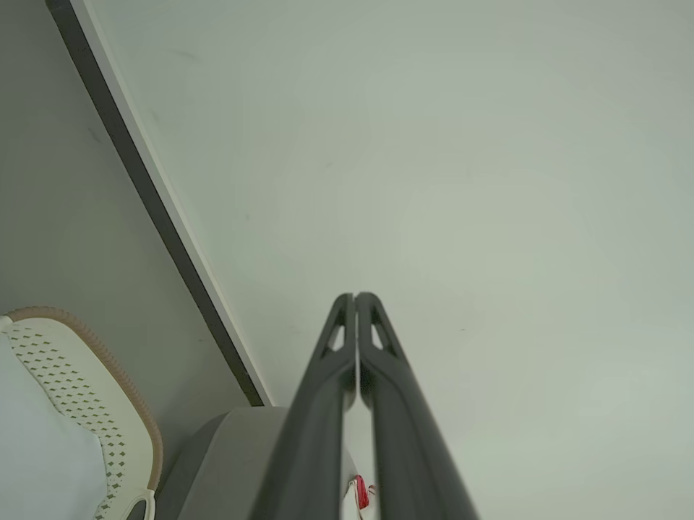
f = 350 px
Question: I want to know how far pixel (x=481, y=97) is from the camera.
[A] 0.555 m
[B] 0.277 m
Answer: [A] 0.555 m

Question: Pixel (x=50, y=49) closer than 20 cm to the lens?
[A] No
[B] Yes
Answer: [A] No

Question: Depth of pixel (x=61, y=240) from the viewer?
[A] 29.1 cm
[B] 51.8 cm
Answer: [B] 51.8 cm

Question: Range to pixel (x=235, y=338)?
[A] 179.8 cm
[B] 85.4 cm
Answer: [B] 85.4 cm

